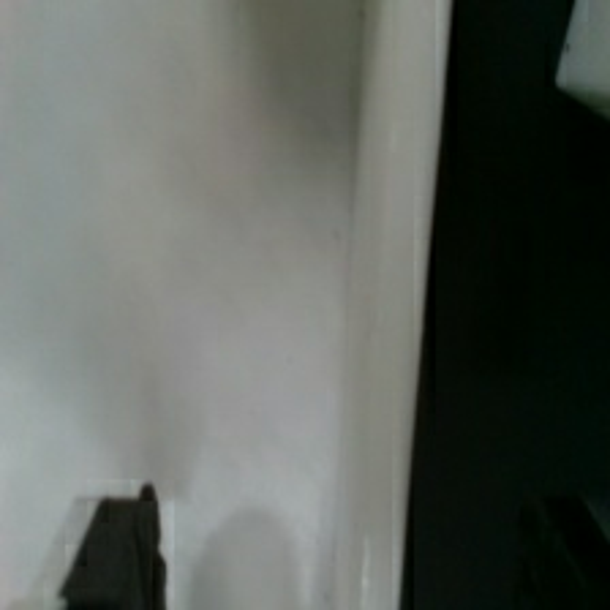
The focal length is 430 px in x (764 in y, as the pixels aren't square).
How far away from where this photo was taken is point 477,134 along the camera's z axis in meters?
0.089

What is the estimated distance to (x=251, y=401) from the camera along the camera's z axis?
0.092 meters

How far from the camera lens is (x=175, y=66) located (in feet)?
0.262

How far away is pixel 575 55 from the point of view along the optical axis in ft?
0.288

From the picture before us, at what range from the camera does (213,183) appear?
3.29 inches

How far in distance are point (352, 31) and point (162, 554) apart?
0.244 ft

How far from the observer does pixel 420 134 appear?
0.087 m

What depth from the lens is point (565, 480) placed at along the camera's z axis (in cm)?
10.5

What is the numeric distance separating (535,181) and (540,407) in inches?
1.20

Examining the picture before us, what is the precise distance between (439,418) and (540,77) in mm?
45

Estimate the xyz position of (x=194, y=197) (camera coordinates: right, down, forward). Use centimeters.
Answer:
(-2.2, -1.1, 8.4)

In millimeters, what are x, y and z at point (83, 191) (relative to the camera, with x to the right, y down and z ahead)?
(-43, -12, 82)

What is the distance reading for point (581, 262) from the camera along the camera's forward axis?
0.314 feet

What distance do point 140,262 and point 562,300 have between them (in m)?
0.091

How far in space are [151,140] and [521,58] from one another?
0.073 m

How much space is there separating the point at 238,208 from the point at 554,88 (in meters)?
0.066

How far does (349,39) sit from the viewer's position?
3.22 inches

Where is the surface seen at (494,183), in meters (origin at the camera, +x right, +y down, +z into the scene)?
(0.039, -0.014, 0.091)
